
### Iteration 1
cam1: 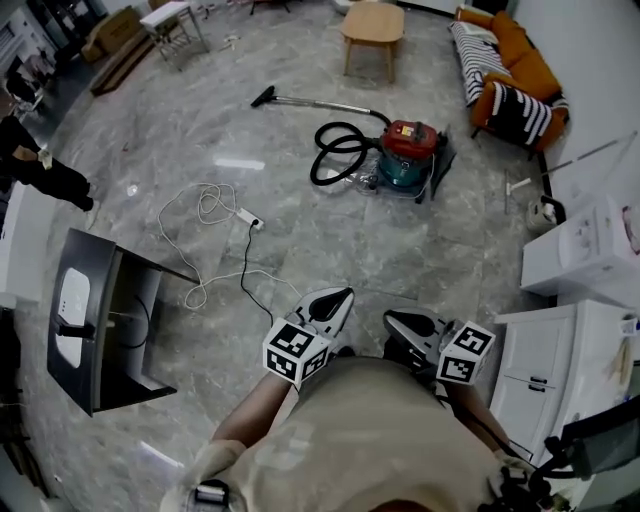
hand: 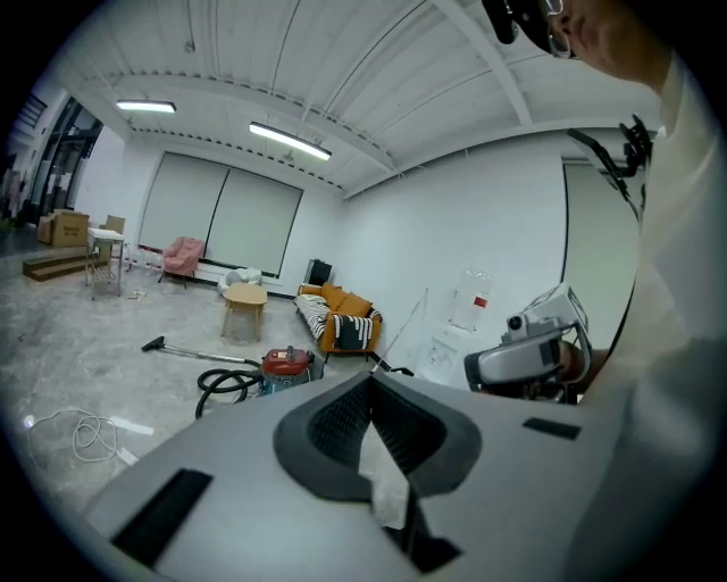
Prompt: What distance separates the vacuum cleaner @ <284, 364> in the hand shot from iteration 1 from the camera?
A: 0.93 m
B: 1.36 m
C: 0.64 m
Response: A: 0.93 m


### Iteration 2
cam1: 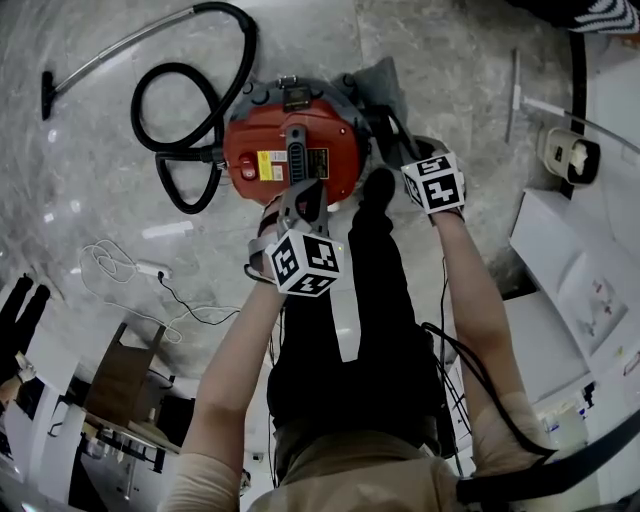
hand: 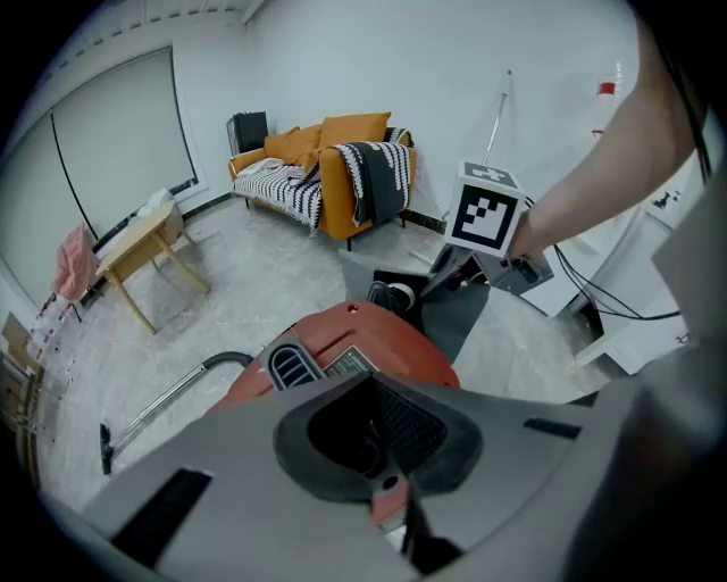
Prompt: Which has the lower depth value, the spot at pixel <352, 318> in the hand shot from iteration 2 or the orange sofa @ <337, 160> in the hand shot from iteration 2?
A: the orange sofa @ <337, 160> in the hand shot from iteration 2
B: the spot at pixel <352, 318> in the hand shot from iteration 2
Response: B: the spot at pixel <352, 318> in the hand shot from iteration 2

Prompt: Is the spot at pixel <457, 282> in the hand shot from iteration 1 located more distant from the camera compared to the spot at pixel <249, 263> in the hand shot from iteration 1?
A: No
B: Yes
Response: A: No

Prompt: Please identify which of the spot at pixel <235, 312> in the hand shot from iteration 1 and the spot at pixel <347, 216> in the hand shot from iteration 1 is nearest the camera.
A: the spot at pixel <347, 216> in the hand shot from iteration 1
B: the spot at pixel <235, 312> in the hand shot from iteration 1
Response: B: the spot at pixel <235, 312> in the hand shot from iteration 1

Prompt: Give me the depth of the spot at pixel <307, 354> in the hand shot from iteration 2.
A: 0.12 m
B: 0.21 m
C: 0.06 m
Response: A: 0.12 m

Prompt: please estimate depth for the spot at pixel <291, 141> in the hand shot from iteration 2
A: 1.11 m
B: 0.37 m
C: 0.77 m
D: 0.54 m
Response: A: 1.11 m

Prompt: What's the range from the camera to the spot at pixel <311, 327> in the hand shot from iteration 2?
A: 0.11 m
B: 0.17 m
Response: B: 0.17 m

